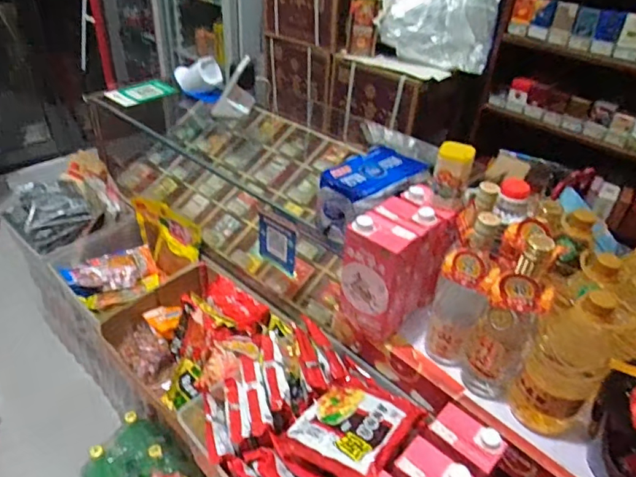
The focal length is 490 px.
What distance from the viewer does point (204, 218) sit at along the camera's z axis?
1376 mm

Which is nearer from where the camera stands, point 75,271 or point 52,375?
point 75,271

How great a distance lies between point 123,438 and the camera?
1.201 metres

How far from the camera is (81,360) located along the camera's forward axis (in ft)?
5.395

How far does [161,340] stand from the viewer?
1171 mm

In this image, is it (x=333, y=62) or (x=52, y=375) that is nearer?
(x=333, y=62)

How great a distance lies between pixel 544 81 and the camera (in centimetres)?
158.2

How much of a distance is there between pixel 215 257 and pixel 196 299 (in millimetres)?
160

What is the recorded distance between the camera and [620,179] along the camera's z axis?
5.430 ft

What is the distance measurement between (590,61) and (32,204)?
167.3 cm

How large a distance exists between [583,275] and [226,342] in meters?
0.677

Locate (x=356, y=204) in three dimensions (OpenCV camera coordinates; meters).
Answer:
(0.063, -0.057, 0.825)

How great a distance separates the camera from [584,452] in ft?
2.263

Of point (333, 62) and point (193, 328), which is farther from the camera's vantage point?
point (333, 62)

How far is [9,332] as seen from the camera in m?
2.209

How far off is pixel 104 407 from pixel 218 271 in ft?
2.769

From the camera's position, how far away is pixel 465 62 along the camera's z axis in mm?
1593

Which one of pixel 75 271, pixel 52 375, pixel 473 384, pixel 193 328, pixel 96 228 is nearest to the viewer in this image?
pixel 473 384

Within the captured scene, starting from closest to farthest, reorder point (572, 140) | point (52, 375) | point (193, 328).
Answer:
point (193, 328) < point (572, 140) < point (52, 375)

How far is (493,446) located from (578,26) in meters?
1.298

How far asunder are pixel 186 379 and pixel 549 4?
142.9 cm

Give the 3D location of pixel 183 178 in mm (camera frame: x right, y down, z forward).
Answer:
(-410, -182, 1472)

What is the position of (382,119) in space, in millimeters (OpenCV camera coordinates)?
(217, -407, 1680)
